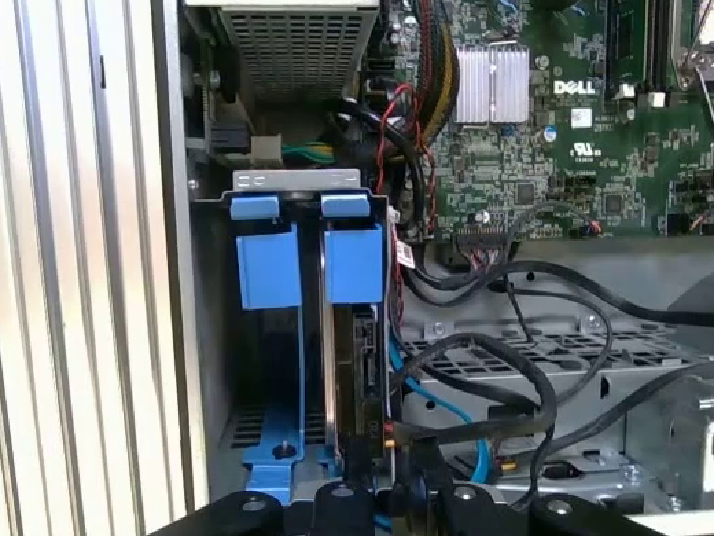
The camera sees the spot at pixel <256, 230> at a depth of 19.2 centimeters.
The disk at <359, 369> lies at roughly 20.1 centimeters from the camera.
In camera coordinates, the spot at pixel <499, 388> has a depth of 26.0 centimeters.
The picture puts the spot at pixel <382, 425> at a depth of 19.8 centimeters.
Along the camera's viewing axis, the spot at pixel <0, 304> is 32.8 centimeters out.
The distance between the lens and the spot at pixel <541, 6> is 32.8 centimeters.
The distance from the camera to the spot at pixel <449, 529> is 9.3 centimeters.
